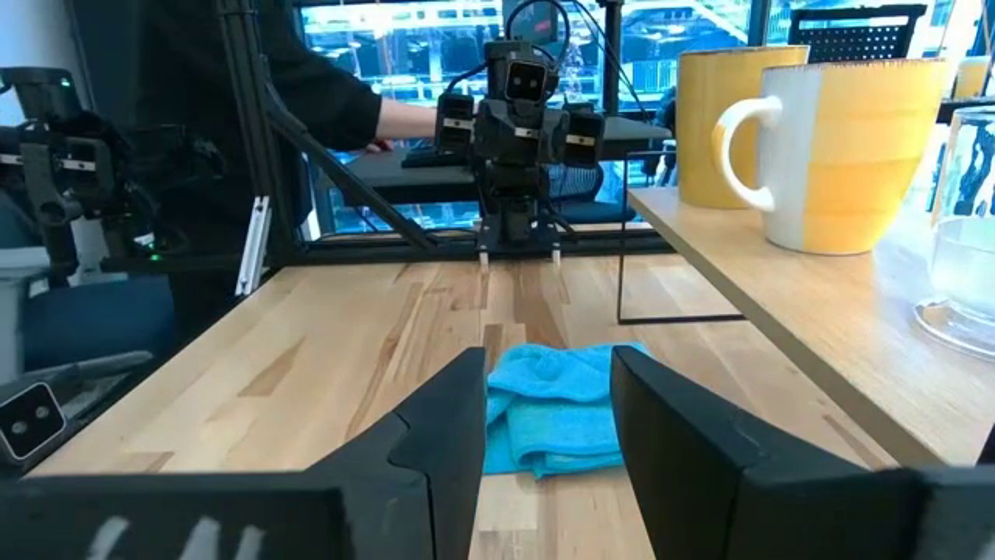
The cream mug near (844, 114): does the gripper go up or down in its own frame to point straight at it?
up

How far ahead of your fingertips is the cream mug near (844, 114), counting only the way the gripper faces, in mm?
176

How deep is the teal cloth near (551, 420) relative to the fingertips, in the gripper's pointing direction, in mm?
214

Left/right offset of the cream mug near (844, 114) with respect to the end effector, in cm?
16.3 right

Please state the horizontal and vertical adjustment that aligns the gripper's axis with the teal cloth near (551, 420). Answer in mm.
21 right, 170 down

